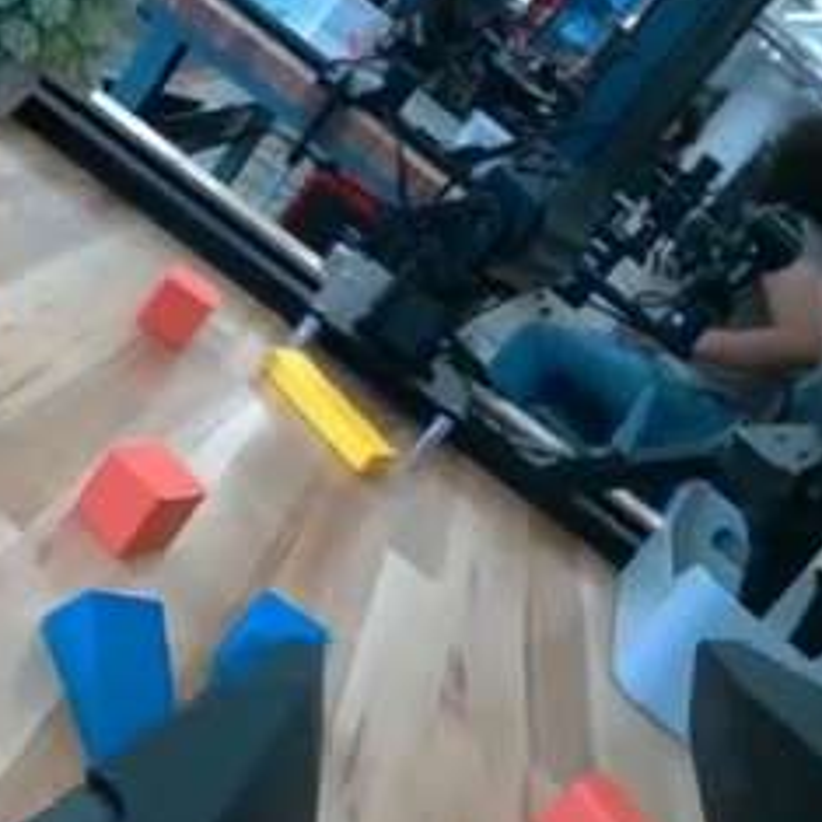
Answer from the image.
**Question:** If the camera were level and pointing due south, would the red-orange cube at pixel (141, 501) be toward the east or west?
A. east
B. west
**Answer:** A.

**Question:** To centre the blue bar-shaped block at pixel (264, 613), which direction would be productive to pan, left or right?
A. left
B. right
**Answer:** A.

**Question:** Which side border of the image, right or left, has more space between it and the red-orange cube at pixel (141, 501)?
A. left
B. right
**Answer:** B.

